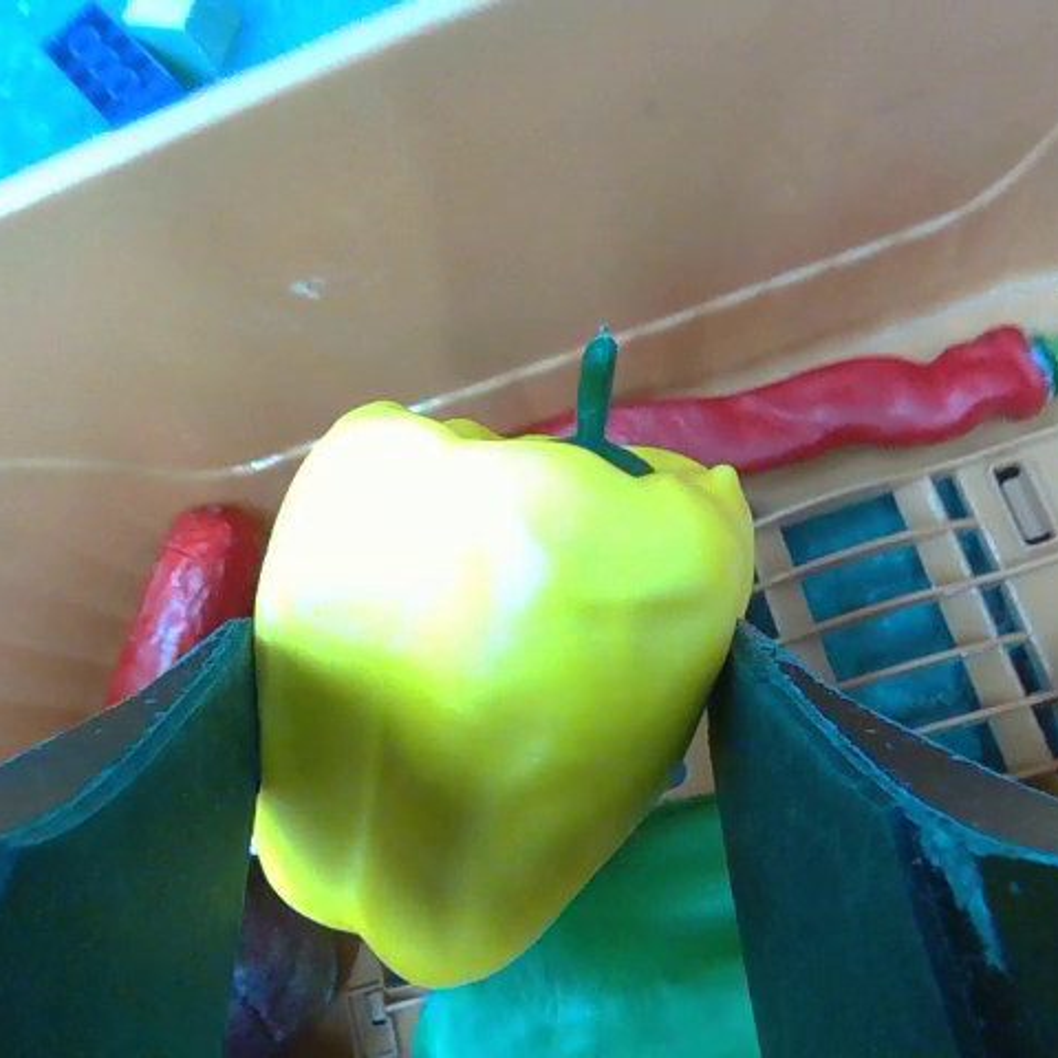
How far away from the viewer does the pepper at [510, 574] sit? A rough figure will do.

It's about 5 inches away.

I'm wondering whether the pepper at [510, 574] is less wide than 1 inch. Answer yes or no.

No

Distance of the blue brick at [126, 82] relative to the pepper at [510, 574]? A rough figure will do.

Close to 14 inches.

